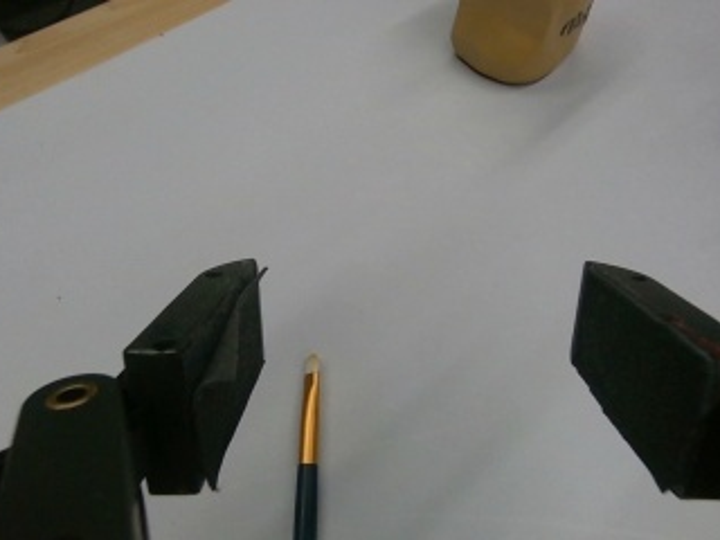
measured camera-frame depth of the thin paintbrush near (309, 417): 19 cm
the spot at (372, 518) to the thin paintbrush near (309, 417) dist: 4 cm
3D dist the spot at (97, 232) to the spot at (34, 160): 7 cm
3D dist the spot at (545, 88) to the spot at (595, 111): 3 cm
